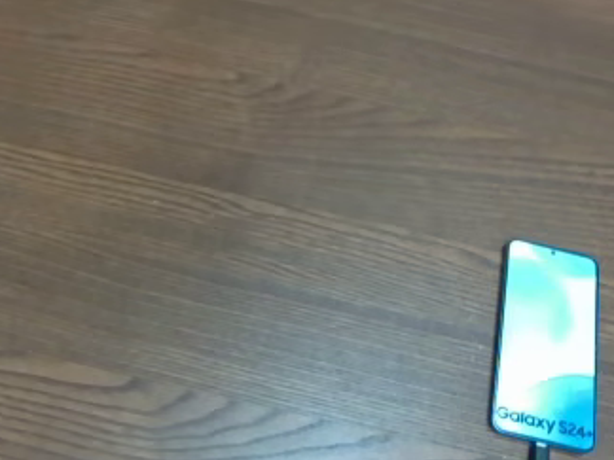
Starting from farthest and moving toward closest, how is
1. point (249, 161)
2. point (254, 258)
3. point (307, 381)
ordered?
point (249, 161) → point (254, 258) → point (307, 381)

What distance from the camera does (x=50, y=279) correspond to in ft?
1.45

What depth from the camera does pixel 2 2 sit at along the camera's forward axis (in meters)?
0.56

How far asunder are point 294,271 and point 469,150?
7.73 inches

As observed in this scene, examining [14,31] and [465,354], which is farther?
[14,31]

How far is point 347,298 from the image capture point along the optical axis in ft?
1.54

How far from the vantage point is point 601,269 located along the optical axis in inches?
20.16

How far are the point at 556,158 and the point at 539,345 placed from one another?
0.18 m

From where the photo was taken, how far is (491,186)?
53.5 cm

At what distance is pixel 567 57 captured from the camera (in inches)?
24.33

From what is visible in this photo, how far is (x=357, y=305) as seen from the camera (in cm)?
46.6

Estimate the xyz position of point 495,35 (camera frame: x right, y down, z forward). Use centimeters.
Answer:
(18.2, -18.8, 61.8)

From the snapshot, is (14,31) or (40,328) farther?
(14,31)

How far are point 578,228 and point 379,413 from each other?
240 millimetres

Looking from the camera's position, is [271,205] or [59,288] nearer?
[59,288]

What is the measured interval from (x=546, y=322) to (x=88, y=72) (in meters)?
0.43

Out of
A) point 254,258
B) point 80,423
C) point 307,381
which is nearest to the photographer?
point 80,423

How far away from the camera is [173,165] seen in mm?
501

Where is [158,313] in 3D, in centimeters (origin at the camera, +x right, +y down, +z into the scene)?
(-10.9, 6.1, 44.2)

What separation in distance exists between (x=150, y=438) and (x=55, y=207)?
19.3cm

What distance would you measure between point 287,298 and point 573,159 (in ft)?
0.96

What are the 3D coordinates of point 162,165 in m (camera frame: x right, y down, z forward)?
(-0.118, -0.052, 0.499)

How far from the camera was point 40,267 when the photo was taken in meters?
0.45
